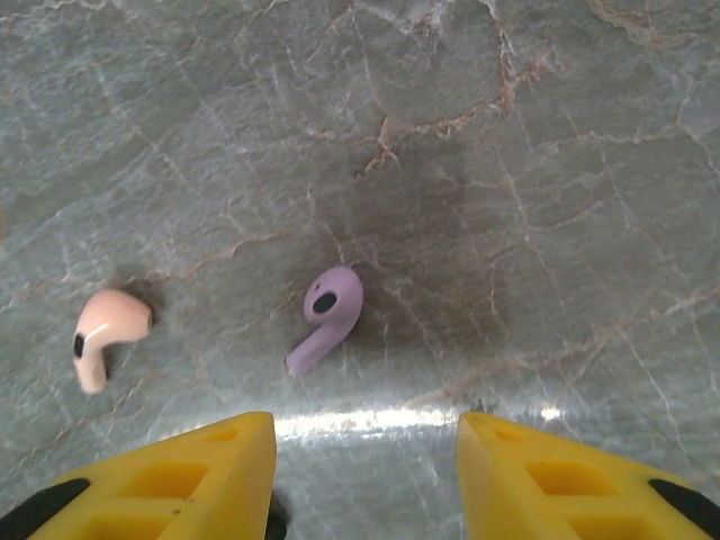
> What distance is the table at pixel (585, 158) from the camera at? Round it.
Its depth is about 10 cm.
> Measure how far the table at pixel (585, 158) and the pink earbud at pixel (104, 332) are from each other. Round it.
Around 13 cm, point to point.
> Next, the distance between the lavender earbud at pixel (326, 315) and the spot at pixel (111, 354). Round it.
That's roughly 7 cm.
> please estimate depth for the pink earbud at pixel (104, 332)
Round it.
Maybe 11 cm.
